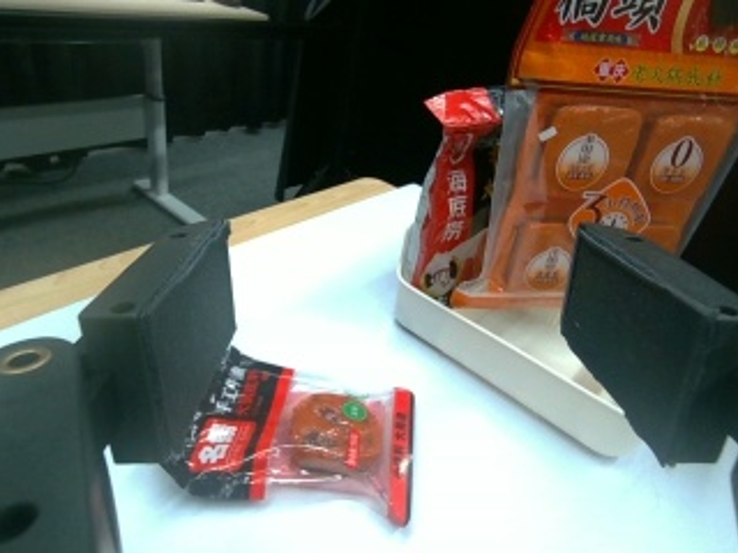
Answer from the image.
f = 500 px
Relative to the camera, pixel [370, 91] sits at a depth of 1578 millimeters.
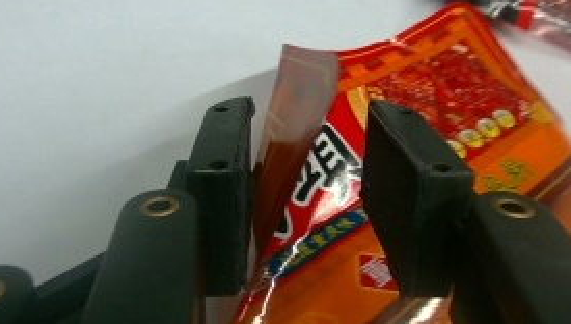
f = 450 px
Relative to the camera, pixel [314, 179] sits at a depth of 126 millimeters.
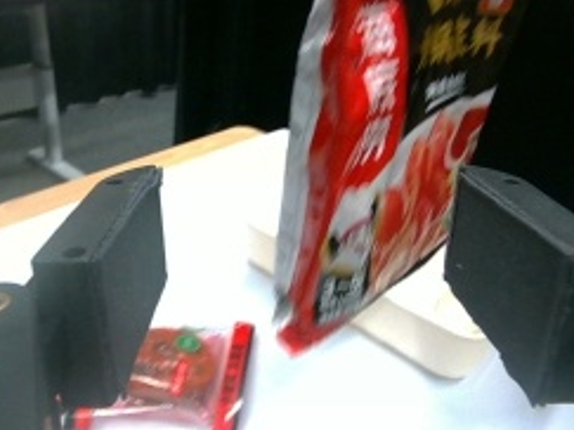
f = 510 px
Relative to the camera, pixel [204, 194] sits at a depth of 565 millimeters.
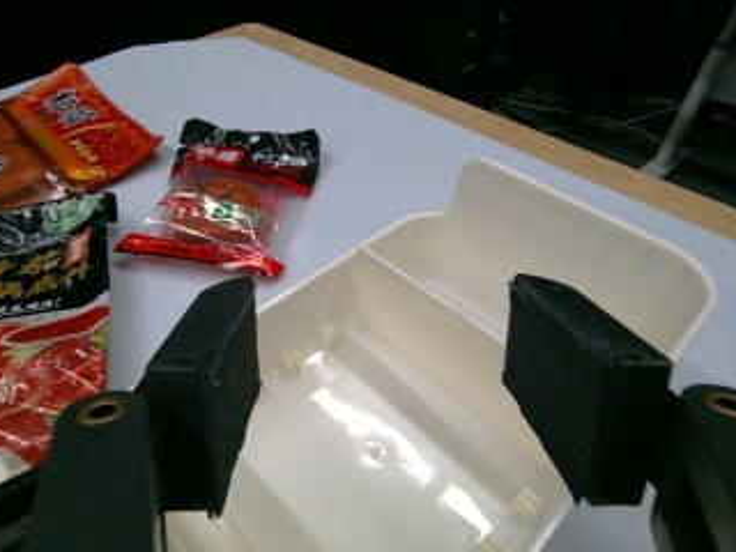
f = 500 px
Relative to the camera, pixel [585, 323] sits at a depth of 80 millimeters.
